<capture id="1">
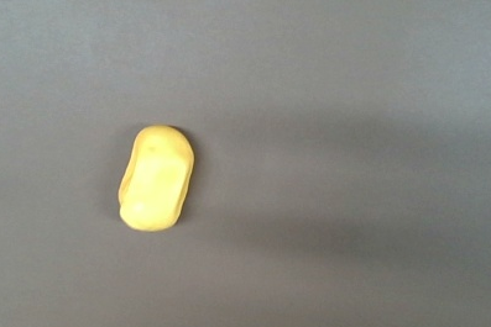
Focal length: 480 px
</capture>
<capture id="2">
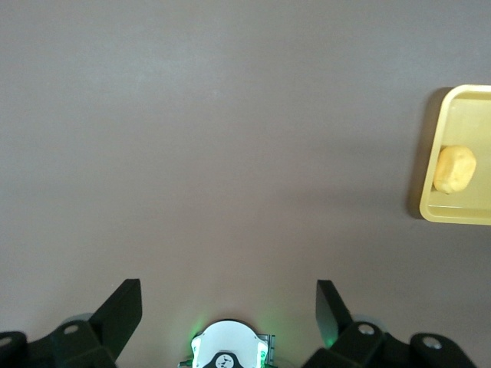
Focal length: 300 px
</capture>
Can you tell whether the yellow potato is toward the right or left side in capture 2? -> right
